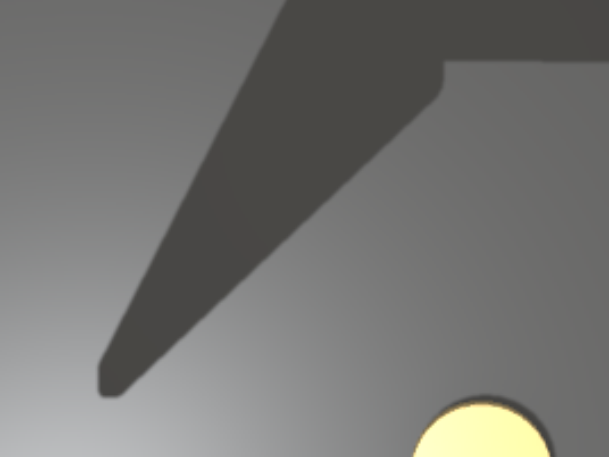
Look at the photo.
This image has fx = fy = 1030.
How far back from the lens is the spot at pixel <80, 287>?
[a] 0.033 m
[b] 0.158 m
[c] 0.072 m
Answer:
b
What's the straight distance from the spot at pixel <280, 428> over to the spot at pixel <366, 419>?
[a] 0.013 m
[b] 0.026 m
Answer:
a
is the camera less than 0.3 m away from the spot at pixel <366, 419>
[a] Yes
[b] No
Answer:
a
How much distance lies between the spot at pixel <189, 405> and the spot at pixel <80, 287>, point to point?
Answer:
0.024 m
